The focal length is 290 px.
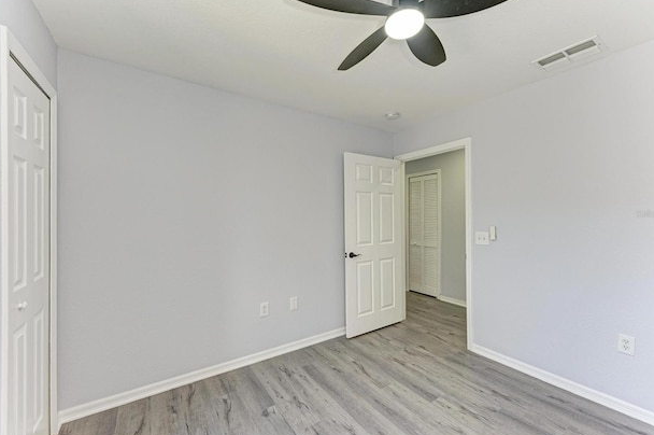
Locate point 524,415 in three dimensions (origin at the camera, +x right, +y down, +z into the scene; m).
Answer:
(1.31, 1.30, 1.93)

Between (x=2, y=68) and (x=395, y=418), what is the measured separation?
8.78 ft

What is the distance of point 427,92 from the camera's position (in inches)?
100.0

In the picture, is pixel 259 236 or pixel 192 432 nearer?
pixel 192 432

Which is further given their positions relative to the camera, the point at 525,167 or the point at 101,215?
the point at 525,167

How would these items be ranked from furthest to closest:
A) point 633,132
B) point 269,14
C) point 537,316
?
point 537,316 > point 633,132 > point 269,14

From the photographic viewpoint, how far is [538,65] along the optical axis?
6.84ft

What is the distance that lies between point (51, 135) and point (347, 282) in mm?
2657

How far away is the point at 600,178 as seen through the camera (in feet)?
6.65

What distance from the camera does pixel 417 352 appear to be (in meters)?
2.81

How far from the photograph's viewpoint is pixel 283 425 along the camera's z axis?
1.87 meters

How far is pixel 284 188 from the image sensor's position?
2855mm

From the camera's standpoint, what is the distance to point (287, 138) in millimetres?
2879

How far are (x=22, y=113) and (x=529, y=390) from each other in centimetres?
357

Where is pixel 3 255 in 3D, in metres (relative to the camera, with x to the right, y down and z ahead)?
(-1.28, 0.15, 1.17)

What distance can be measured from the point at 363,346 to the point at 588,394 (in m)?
1.76

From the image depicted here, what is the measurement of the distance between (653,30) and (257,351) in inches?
143

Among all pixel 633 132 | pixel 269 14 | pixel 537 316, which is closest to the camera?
pixel 269 14

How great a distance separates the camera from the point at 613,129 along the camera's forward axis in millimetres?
1964

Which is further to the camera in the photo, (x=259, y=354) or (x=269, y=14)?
(x=259, y=354)

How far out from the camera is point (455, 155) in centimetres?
435

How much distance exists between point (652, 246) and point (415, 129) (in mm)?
2243

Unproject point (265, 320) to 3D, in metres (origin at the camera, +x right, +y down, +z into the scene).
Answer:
(-0.58, 0.96, 2.74)
